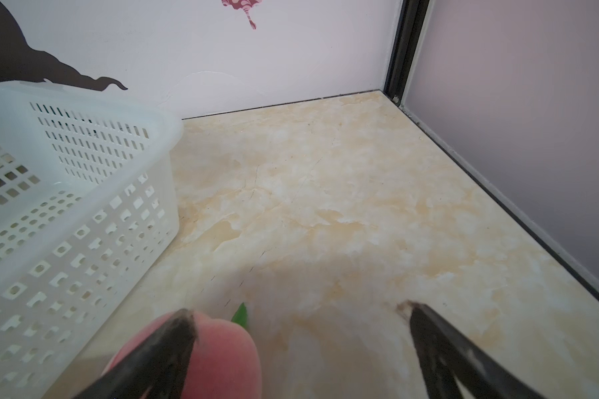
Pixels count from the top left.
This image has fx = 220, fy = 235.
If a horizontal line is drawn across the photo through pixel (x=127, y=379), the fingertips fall above it.
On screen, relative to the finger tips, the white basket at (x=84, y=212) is higher.
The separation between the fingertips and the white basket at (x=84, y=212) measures 12 cm.
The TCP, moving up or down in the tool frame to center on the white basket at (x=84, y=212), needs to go 3 cm up.
